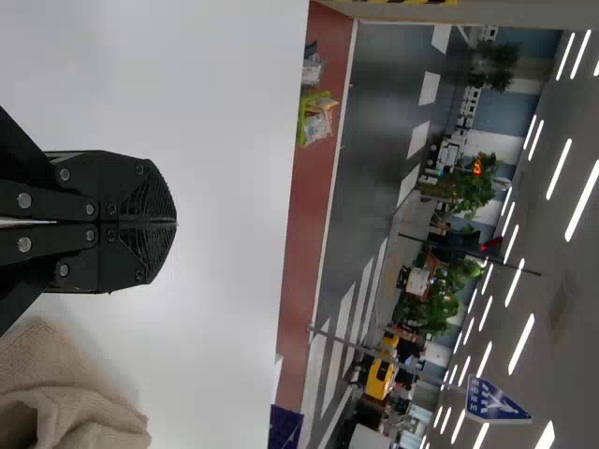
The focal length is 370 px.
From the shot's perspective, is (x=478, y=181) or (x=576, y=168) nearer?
(x=576, y=168)

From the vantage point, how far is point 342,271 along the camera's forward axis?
440.9 cm

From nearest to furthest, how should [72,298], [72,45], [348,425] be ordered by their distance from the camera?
[72,45]
[72,298]
[348,425]

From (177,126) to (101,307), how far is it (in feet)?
0.583

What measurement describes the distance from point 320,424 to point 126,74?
6.472m

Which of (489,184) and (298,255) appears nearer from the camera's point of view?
(298,255)

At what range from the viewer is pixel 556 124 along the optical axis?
28.565 feet

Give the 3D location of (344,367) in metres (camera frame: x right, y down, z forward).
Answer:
(0.795, 2.531, 6.332)

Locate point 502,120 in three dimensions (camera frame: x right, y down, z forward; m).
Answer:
(7.098, -3.523, 12.732)

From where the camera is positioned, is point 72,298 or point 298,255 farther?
point 298,255

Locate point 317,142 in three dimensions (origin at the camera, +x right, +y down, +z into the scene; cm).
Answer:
(14.1, -58.6, 275.6)

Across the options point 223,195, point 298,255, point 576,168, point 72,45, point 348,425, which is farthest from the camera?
point 348,425

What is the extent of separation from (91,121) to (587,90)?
9056mm

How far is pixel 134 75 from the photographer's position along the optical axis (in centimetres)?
29.0

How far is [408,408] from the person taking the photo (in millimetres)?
9720

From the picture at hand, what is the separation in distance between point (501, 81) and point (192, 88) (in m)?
14.699

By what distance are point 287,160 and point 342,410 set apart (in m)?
7.826

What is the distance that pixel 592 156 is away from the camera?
562.8cm

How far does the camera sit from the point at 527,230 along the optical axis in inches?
332.27

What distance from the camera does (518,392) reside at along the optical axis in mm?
5898

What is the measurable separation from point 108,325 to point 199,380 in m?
0.213

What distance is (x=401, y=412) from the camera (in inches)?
381.51

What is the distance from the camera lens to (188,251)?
411 mm
